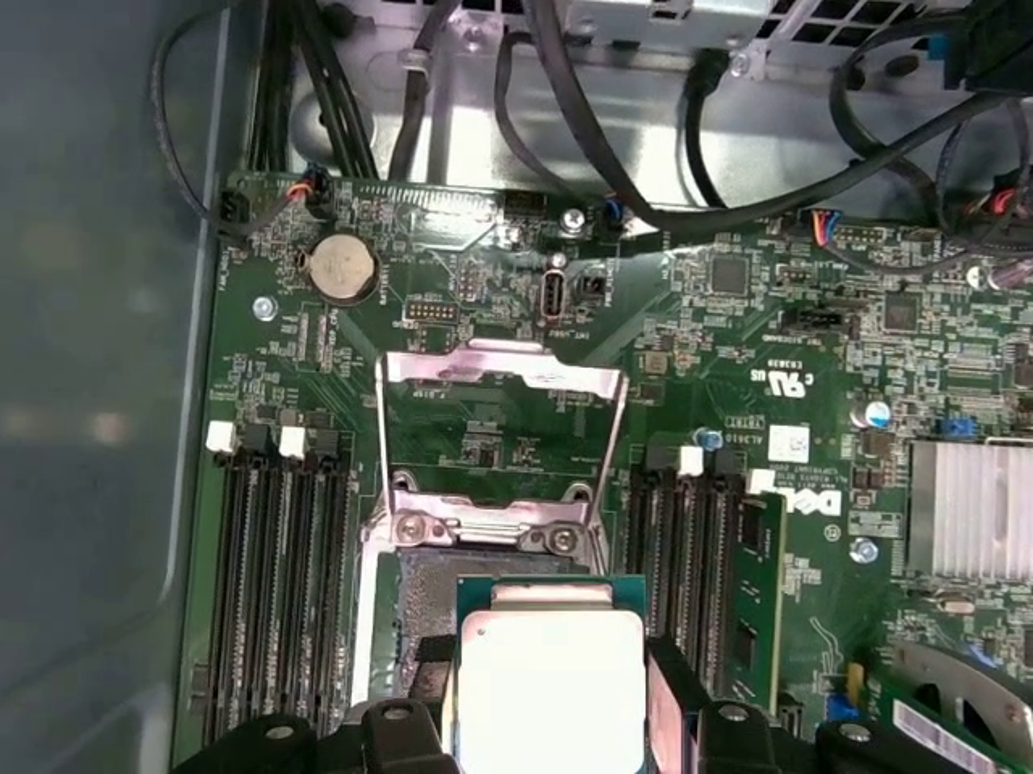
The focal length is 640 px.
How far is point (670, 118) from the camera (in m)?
0.222
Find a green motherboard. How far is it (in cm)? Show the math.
Position in the image: (780, 374)
Endpoints: (200, 470), (911, 470)
Size in the image = 911 - 200 = 711 px
Actual size: about 22.5 cm
Depth = focal length * actual size / size in the image = 640 * 22.5 / 711 = 20.3 cm
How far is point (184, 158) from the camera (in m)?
0.179
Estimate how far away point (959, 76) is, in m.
0.164
